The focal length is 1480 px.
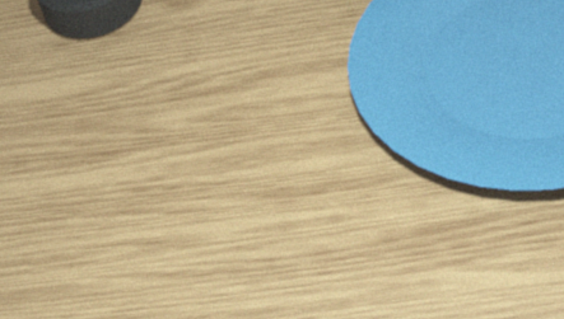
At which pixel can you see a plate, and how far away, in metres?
(521, 59), 1.030 metres

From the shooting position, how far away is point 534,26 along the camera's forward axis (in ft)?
3.442

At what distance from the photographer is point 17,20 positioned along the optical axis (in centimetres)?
115.0

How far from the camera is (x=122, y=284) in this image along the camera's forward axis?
95.9 centimetres

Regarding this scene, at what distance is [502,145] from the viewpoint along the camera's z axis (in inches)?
38.40

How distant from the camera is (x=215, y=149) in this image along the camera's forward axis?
40.36 inches

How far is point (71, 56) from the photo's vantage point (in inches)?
43.79
